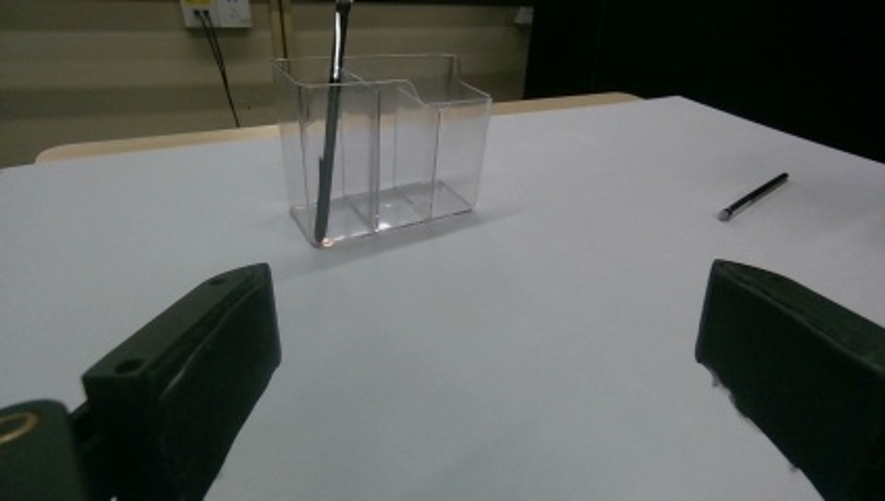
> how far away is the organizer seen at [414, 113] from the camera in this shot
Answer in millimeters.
It's 269 millimeters away.
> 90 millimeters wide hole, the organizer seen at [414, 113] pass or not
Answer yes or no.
No.
